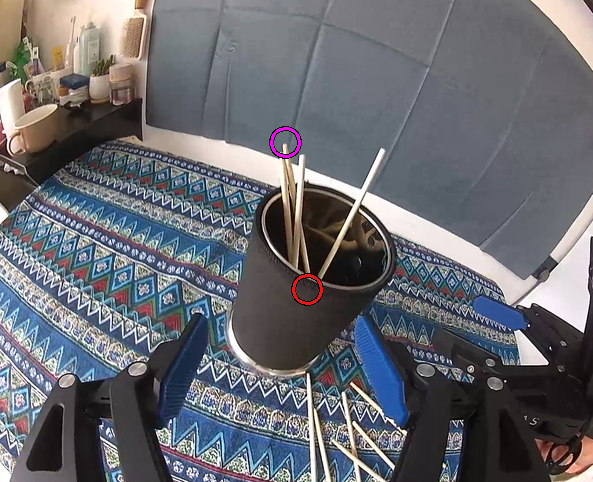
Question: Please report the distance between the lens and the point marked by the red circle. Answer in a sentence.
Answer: Seen from the camera, the point marked by the red circle lies at a depth of 15.1 centimetres.

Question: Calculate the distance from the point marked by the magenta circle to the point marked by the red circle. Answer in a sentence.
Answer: The direct distance between the point marked by the magenta circle and the point marked by the red circle works out to 44.7 centimetres.

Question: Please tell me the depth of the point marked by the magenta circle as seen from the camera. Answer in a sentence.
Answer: The distance between the lens and the point marked by the magenta circle is 52.9 centimetres.

